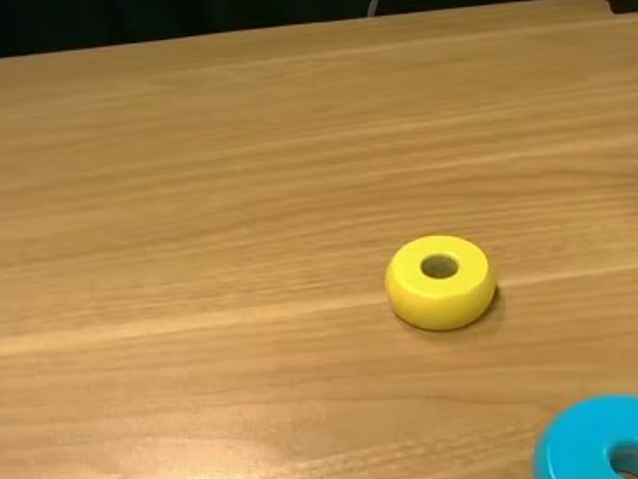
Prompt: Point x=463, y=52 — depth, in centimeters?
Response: approx. 51.7 centimeters

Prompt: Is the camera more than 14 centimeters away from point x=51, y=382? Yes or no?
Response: yes

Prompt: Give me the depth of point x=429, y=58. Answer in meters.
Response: approx. 0.514 meters

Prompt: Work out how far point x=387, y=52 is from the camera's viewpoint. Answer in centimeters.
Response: approx. 53.0 centimeters

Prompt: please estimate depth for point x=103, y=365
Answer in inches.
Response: approx. 11.7 inches

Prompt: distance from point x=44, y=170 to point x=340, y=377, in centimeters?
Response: approx. 26.1 centimeters

